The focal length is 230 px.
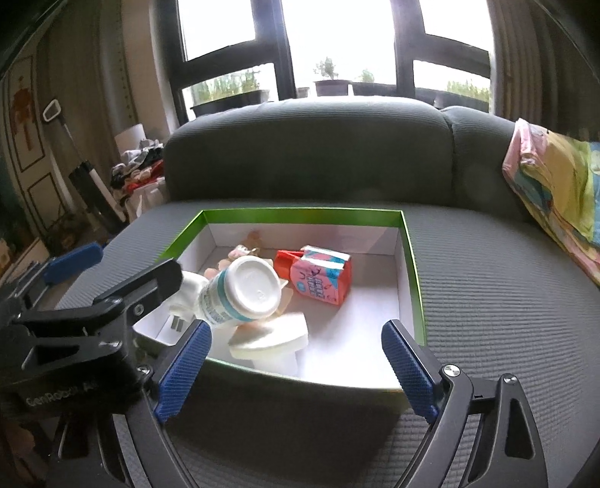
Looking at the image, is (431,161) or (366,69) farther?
(366,69)

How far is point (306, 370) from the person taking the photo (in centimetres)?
18.9

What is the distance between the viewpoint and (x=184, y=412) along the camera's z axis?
15.6 cm

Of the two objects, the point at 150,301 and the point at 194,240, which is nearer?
the point at 150,301

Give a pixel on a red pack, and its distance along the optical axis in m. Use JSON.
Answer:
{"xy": [285, 263], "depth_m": 0.253}

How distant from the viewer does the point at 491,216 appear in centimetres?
36.4

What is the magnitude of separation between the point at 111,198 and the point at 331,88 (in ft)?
4.506

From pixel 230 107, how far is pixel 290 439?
140.6 centimetres

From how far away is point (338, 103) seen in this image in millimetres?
464

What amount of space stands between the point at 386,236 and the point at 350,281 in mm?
83

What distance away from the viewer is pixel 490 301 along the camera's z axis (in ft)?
0.695

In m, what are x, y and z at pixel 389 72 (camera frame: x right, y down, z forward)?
(0.442, -0.856, 0.877)

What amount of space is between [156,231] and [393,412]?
1.682 feet

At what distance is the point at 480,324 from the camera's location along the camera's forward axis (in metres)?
0.191

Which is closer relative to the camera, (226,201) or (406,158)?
(406,158)

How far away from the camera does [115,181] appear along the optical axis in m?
0.616

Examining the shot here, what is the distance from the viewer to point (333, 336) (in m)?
0.216

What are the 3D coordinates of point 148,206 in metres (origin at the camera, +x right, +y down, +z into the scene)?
(-0.470, -0.123, 0.615)
